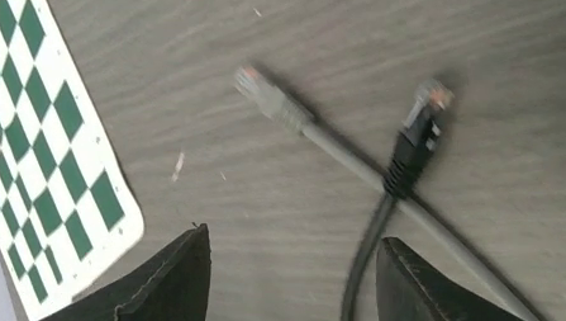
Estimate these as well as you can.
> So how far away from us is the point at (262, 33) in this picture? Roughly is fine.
~0.25 meters
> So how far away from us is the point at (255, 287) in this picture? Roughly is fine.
~0.29 meters
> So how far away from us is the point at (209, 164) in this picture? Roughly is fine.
~0.30 meters
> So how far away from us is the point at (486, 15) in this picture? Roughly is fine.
~0.17 meters
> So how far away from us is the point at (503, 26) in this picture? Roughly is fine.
~0.17 meters
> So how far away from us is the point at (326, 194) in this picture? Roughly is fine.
~0.24 meters
